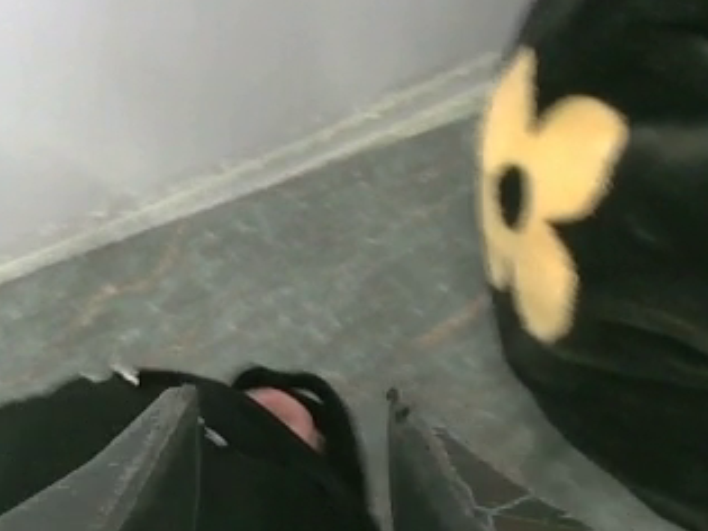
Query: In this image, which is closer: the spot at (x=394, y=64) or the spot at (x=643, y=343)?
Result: That's the spot at (x=643, y=343).
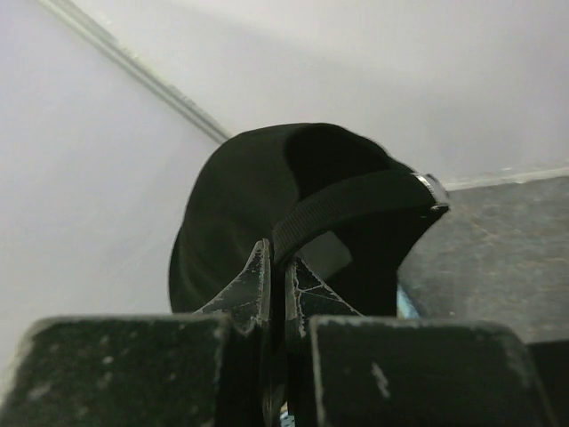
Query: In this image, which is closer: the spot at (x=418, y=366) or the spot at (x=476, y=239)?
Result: That's the spot at (x=418, y=366).
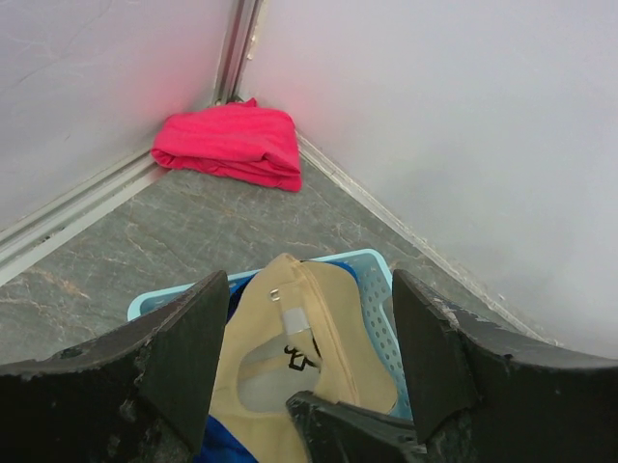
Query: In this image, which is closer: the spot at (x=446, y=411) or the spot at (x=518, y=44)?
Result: That's the spot at (x=446, y=411).
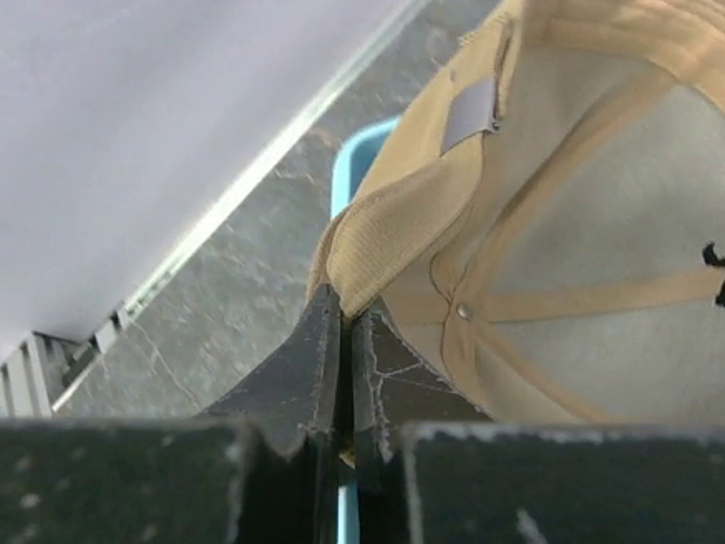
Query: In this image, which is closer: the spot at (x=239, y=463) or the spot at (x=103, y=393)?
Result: That's the spot at (x=239, y=463).
